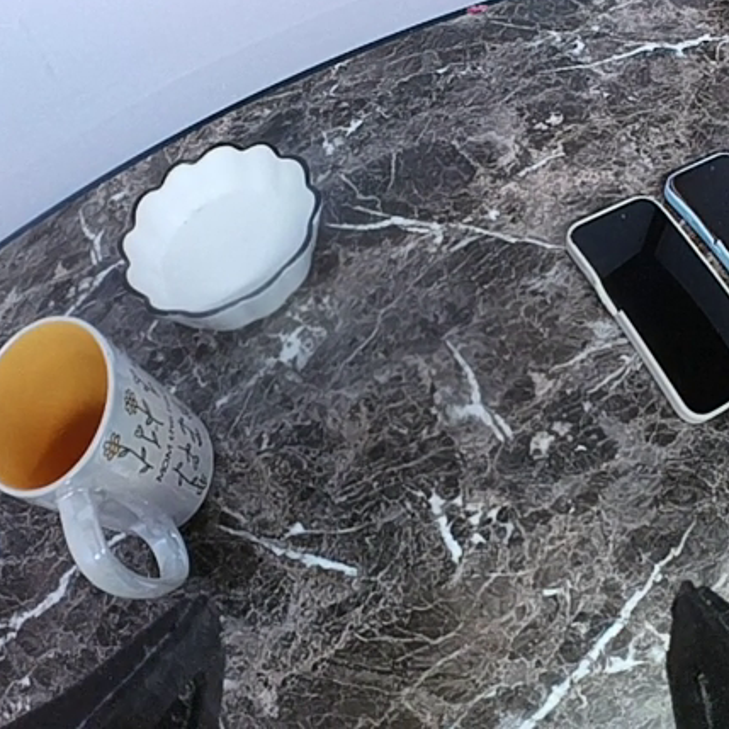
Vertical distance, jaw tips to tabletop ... 0.208 metres
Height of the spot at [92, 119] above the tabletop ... 0.044 metres
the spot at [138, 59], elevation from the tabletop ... 0.073 metres
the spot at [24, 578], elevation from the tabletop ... 0.000 metres
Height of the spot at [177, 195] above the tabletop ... 0.030 metres
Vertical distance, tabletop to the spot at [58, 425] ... 0.070 metres
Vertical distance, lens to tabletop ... 0.315 metres
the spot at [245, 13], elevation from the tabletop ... 0.068 metres
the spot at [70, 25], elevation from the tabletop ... 0.132 metres
